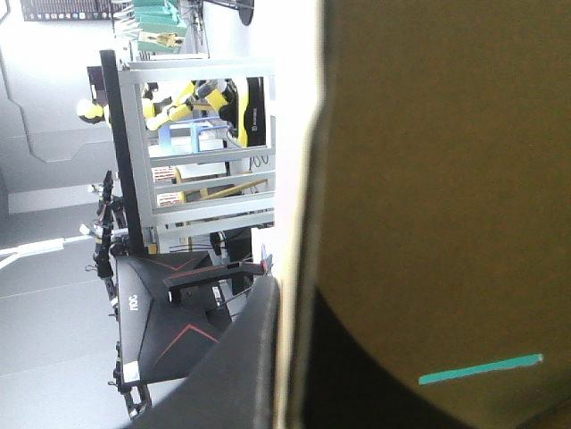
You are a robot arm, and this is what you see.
What's the camera depth reading for the spot at 221,252? Answer: ~2.50 meters
How far back from the lens is the spot at 45,393? Answer: ~3.45 meters
Where along the depth axis is the spot at 211,287, counting from the camera? Answer: ~1.78 meters
please estimate depth for the spot at 16,322 Answer: ~4.11 meters
Guess how far the spot at 248,220 is from the lens. Answer: ~2.19 meters
How far back from the lens is the spot at 28,79? Answer: ~5.52 meters
